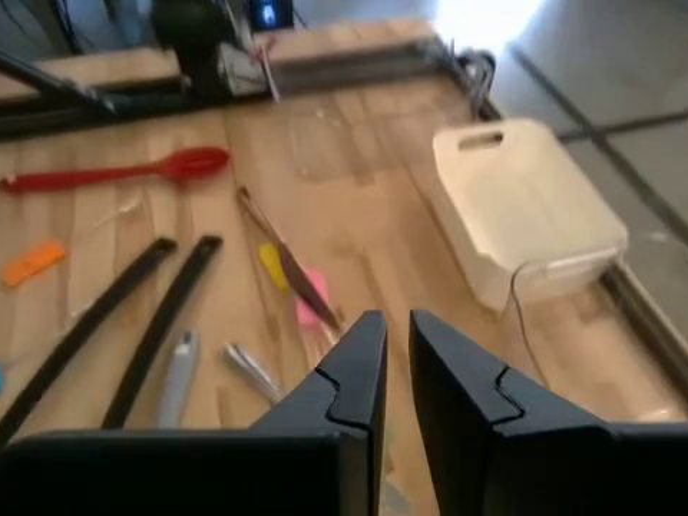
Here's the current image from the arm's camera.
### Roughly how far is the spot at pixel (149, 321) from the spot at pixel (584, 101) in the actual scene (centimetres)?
Roughly 231.3 centimetres.

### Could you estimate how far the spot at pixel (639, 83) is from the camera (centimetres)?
Roughly 226.4 centimetres.

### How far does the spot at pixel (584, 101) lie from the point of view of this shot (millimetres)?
Roughly 2165 millimetres.

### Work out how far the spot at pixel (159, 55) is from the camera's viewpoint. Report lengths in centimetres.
Roughly 72.7 centimetres.

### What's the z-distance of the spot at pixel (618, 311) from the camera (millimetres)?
Roughly 467 millimetres.

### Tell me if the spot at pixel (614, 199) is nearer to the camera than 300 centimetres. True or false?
True.

